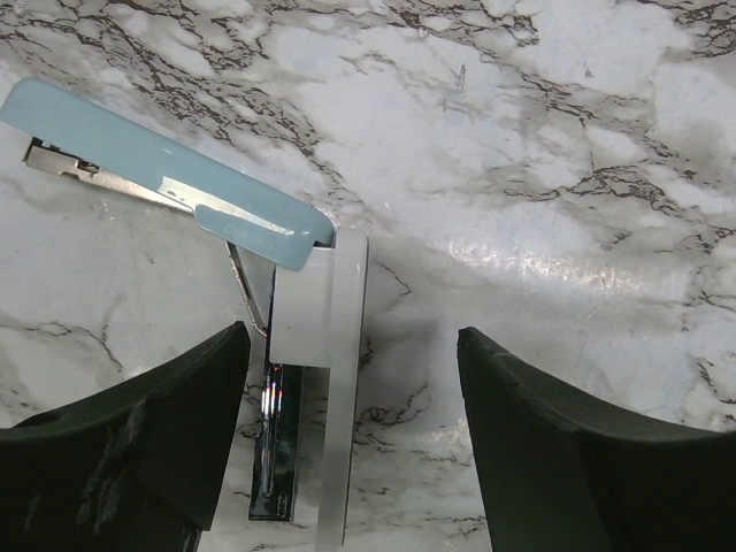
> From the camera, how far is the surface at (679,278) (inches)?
Approximately 6.8 in.
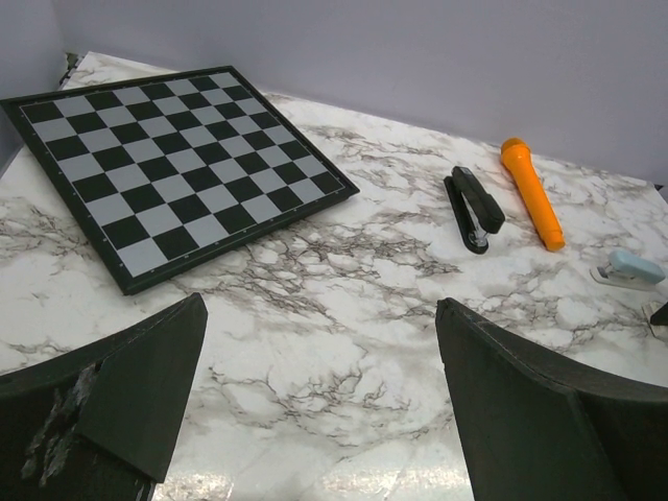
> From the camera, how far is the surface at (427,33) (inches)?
Approximately 24.7 in.
